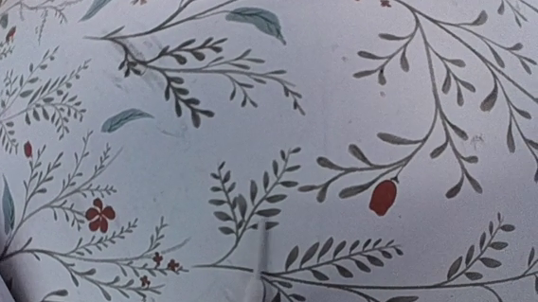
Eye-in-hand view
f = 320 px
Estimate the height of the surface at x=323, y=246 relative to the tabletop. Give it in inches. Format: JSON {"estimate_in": 0.0}
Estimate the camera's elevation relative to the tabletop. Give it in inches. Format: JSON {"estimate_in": 3.9}
